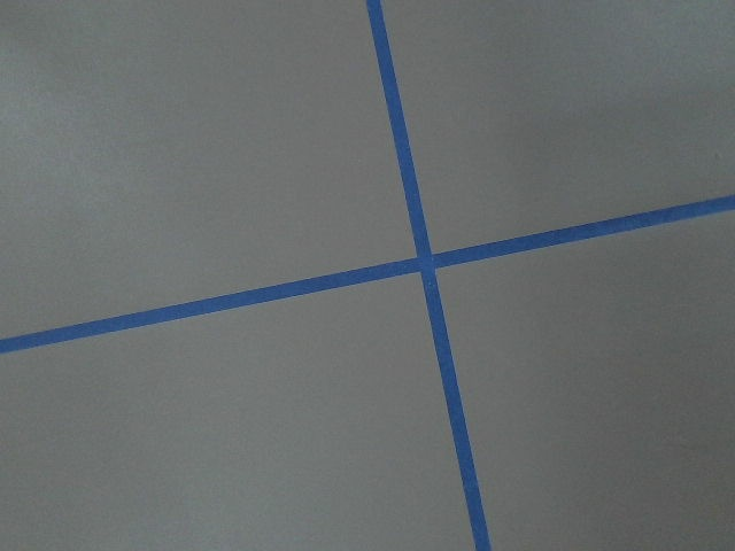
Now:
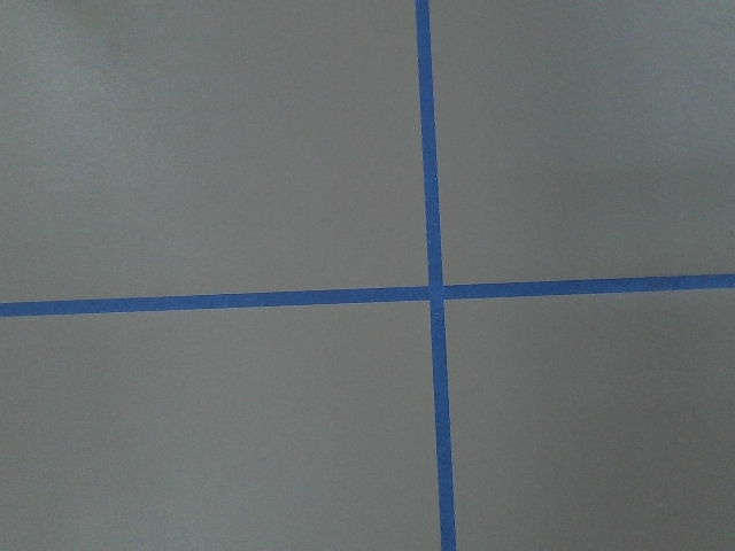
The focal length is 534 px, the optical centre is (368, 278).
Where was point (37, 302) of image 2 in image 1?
[27, 335]
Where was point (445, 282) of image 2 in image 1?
[433, 251]
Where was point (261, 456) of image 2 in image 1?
[276, 453]
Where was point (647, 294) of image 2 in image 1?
[638, 231]
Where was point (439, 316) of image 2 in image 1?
[432, 286]
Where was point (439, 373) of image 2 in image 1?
[441, 343]
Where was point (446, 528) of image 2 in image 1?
[471, 495]
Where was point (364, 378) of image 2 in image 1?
[367, 359]
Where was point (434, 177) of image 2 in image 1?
[406, 146]
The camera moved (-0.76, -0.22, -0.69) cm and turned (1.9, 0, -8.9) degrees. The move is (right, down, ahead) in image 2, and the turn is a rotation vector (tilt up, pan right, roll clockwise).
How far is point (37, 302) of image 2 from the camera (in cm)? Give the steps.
Match in image 1: (27, 335)
Lens distortion: small
With the camera's turn undone = (27, 335) rotated by (-1.9, 0, 8.9) degrees = (20, 299)
Disparity in x = 20 - 37 = -17 px
Pixels from centre = 20 - 368 = -348 px
Depth = (focal length × move right - pixels from centre × move ahead) / disparity = (534 × (-0.76) - (-348) × (-0.69)) / (-17) = (-405.84 - 240.12) / (-17) = -645.96 / (-17) = 38.0 cm
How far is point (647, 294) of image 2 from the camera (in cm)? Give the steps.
Match in image 1: (638, 231)
Lens distortion: small
With the camera's turn undone = (638, 231) rotated by (-1.9, 0, 8.9) degrees = (640, 291)
Disparity in x = 640 - 647 = -7 px, too small to triangulate
Depth ≈ 36.6 cm
